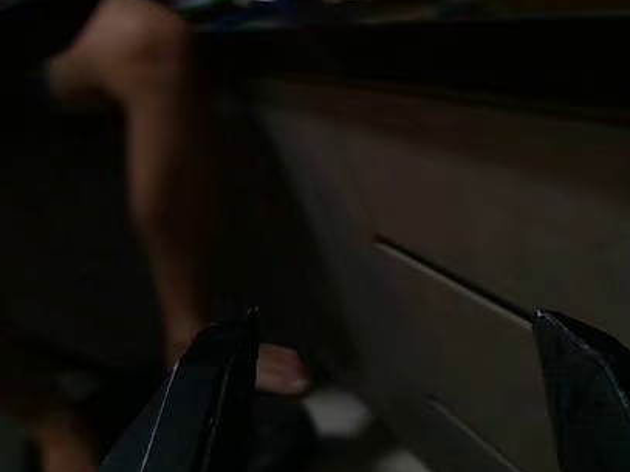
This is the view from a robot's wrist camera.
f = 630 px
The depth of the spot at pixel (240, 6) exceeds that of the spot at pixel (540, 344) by 0.795 m.
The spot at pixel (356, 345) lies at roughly 1.006 m from the camera.
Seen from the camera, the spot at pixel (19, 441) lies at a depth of 0.911 m.
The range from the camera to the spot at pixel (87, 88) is 0.848 m.
